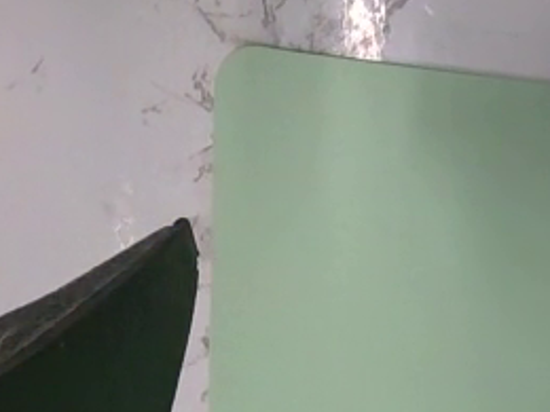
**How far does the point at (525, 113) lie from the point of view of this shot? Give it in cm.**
approximately 18.6 centimeters

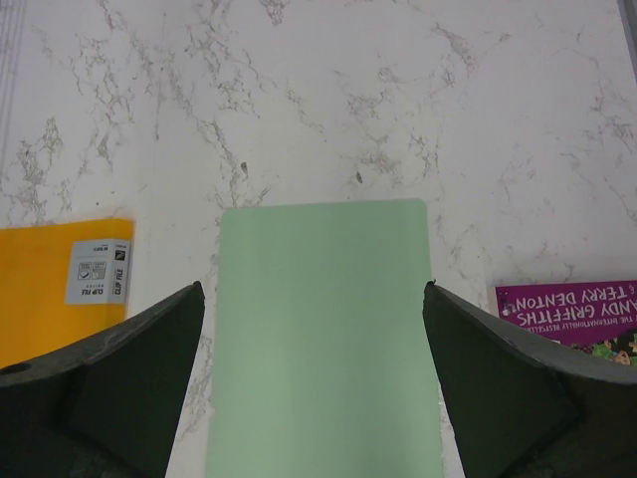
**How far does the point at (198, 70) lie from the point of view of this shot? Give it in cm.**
approximately 47.3 centimeters

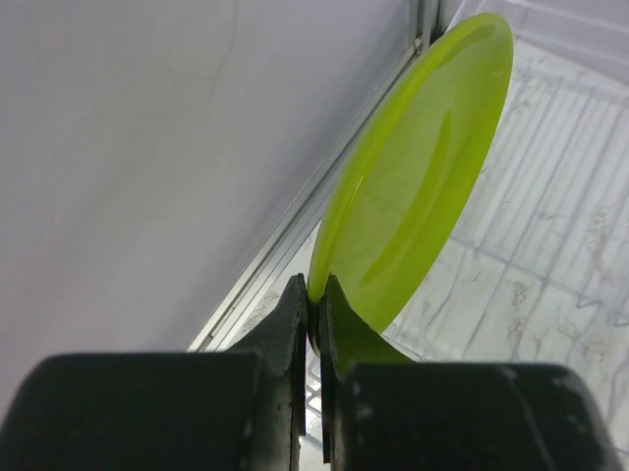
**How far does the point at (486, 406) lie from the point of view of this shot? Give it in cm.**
approximately 3.1 centimeters

